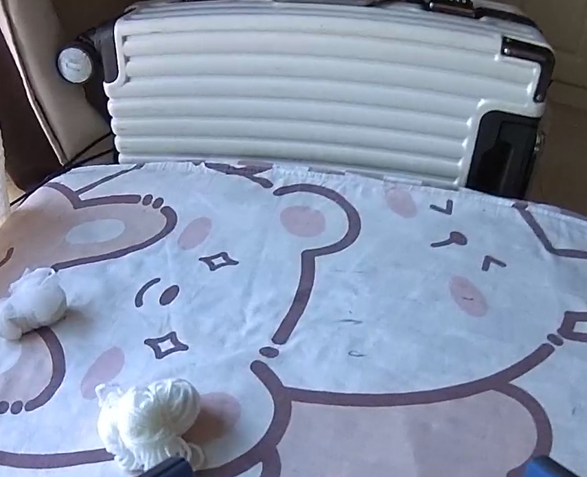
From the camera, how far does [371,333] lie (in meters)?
0.38

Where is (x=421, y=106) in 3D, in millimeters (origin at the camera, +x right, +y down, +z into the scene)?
(126, -139, 502)

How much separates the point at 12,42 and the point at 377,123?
421mm

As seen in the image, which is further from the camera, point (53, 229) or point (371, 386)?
point (53, 229)

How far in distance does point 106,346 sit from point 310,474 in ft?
0.64

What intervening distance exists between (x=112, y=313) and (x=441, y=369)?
27.3 cm

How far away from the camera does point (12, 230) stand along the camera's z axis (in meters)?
0.54

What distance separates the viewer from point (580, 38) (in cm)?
110.7

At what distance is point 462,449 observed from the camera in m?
0.30

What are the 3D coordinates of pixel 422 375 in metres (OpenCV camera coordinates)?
(0.093, 0.098, 0.351)

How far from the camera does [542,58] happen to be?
441 millimetres

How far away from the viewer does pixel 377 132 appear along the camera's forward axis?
531 mm

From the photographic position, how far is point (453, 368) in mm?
354

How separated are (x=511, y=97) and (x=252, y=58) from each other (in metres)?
0.26

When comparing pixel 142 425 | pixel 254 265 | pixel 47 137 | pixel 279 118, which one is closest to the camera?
pixel 142 425

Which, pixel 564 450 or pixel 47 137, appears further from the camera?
pixel 47 137

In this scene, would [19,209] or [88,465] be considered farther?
[19,209]

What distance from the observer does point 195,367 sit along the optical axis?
1.199 feet

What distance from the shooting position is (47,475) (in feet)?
0.98

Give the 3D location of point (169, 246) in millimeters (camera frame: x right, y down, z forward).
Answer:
(-119, 5, 482)

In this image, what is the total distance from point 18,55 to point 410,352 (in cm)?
52.5

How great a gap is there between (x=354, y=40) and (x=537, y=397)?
0.36 m

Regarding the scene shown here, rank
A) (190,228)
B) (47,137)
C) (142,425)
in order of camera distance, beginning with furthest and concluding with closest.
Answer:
1. (47,137)
2. (190,228)
3. (142,425)
